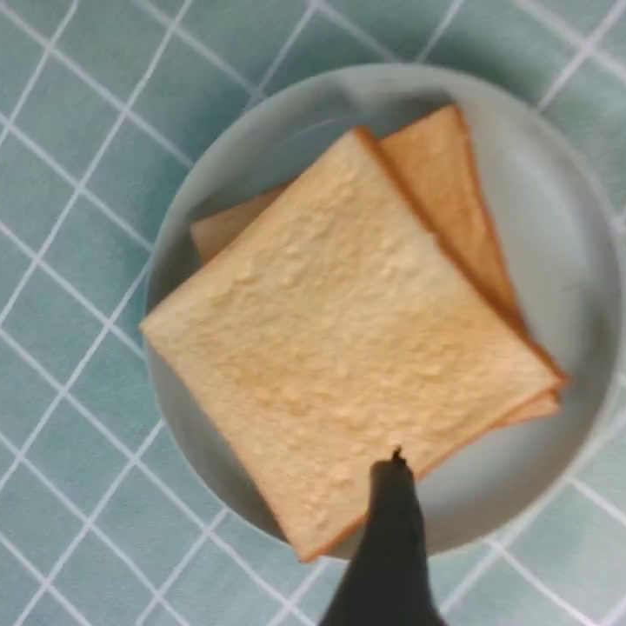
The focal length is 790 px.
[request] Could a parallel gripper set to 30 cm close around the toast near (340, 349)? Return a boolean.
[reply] true
